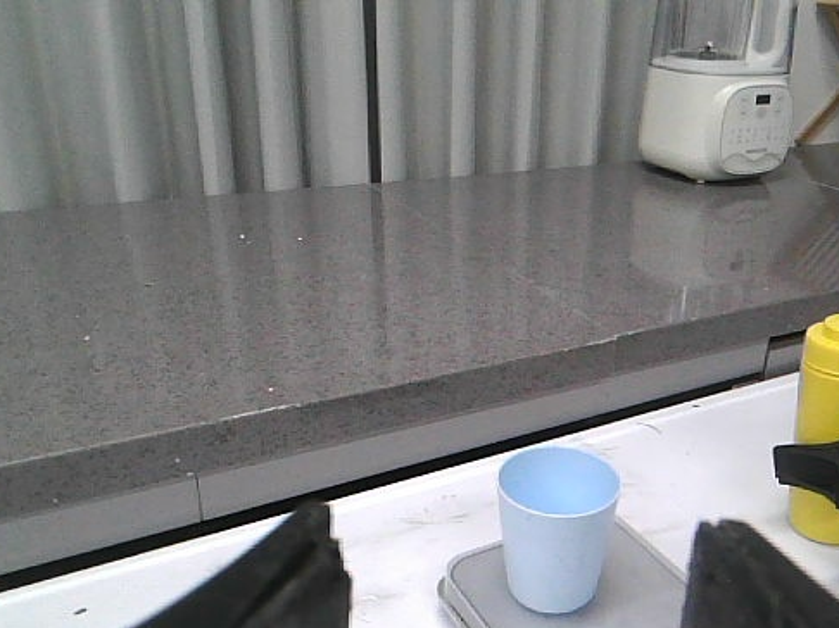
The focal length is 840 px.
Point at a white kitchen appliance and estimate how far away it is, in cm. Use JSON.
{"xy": [717, 102], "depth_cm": 127.1}
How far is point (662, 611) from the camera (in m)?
0.534
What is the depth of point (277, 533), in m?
0.099
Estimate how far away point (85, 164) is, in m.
1.087
